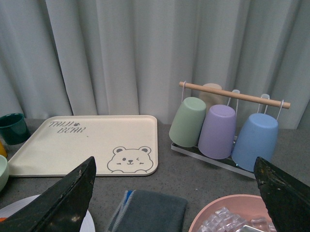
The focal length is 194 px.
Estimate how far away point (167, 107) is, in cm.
63.4
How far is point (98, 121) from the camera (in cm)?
66.6
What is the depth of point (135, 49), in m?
0.557
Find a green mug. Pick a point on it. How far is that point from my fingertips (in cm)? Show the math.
Where the fingertips would meet: pixel (170, 161), depth ≈ 10.0 cm
Green mug: pixel (12, 126), depth ≈ 54.0 cm
Ahead = object depth − fingertip depth = 54.0 − 10.0 = 44.0 cm
Right of the fingertips ≈ -41.0 cm
Down from the fingertips ≈ 0.2 cm
Total distance = √(ahead² + right² + down²) = √(44.0² + (-41.0)² + 0.2²) = 60.1 cm
